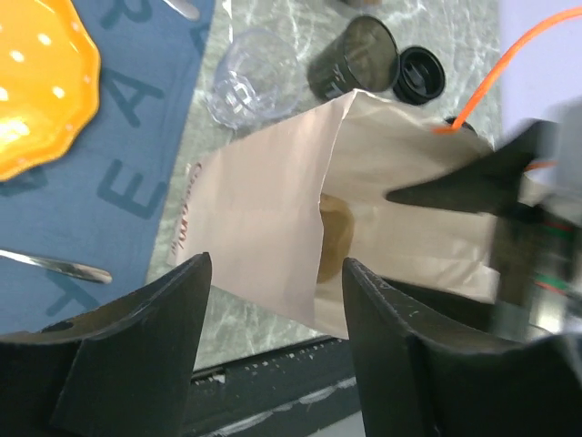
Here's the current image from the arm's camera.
Operator: What's the camera's distance to the spot at (521, 96) in millimetres?
Robot: around 733 millimetres
Operator: Which object lies further away from the lens, the spot at (396, 401) or the spot at (97, 175)?
Robot: the spot at (97, 175)
Operator: What is the distance between the camera and the spot at (409, 245) in millimetres?
Robot: around 371 millimetres
Operator: Please report the distance between the lens and the spot at (506, 101). I need it in millimetres.
Robot: around 746 millimetres
Operator: Distance of the spot at (35, 152) from the lens in millimetres?
Robot: around 305 millimetres
Operator: Work out how far the spot at (327, 347) is from the camera's viewpoint. I need it in millimetres.
Robot: around 492 millimetres
